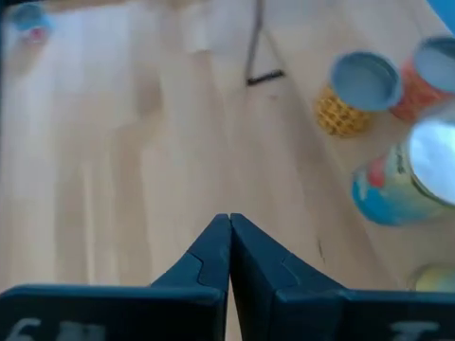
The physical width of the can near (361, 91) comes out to 0.054 metres.
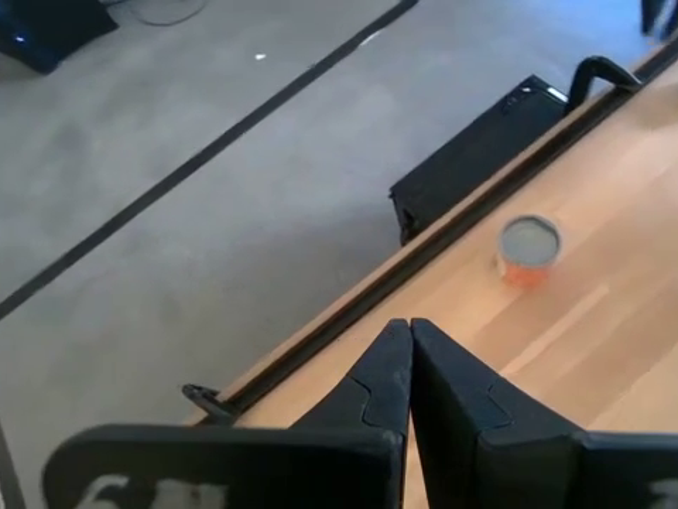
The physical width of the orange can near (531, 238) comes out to 0.063 metres.
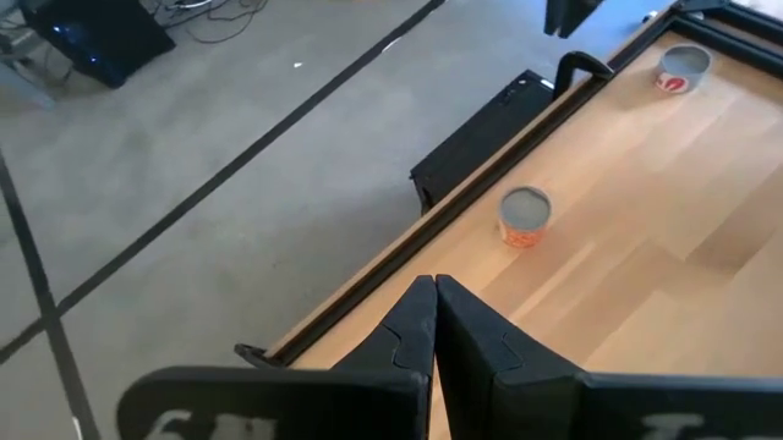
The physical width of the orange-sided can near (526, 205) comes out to 0.061 metres.
